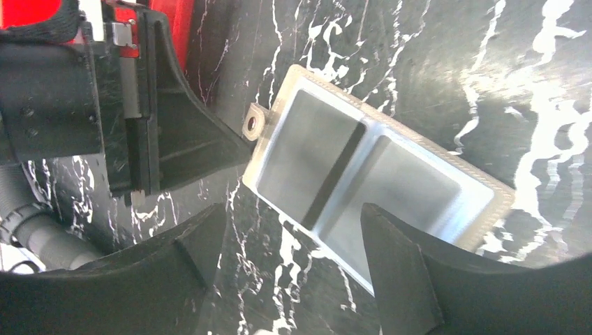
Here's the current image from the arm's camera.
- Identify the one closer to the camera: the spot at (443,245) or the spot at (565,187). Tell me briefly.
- The spot at (443,245), it seems.
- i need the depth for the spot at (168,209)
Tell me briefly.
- About 31.4 centimetres.
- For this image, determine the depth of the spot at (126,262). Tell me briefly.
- 7.6 centimetres from the camera.
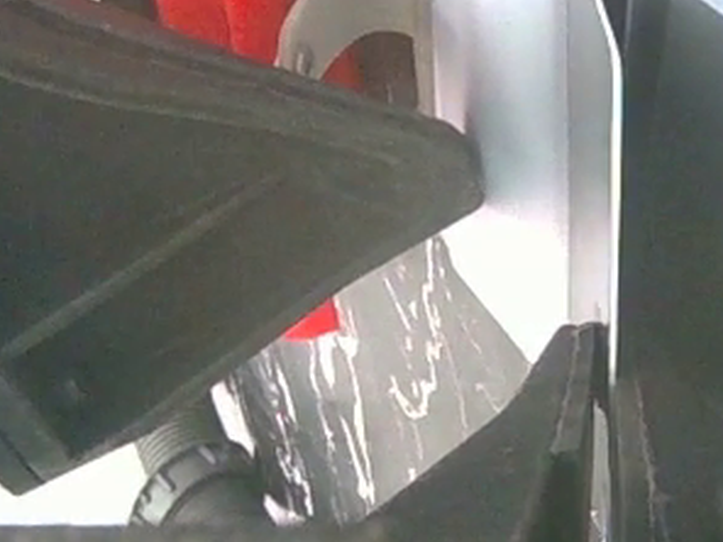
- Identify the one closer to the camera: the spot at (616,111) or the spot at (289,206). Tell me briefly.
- The spot at (616,111), it seems.
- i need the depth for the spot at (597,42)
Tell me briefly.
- About 13.8 centimetres.
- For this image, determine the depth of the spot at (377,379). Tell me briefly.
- 32.9 centimetres from the camera.
